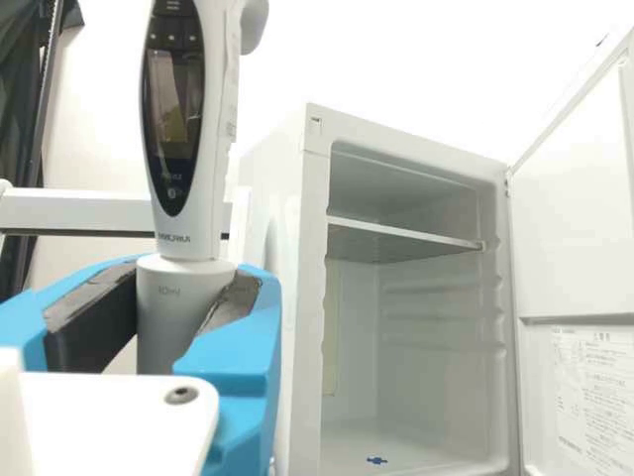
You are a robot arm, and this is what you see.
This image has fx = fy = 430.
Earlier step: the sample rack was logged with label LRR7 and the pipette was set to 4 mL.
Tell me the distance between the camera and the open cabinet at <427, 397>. 65.5 centimeters
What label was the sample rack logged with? LRR7
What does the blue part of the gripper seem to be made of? It seems to be made of plastic.
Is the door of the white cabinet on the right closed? No, the door is standing open.
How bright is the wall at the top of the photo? It is very bright and looks washed out.
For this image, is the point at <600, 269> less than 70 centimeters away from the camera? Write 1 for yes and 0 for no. 1
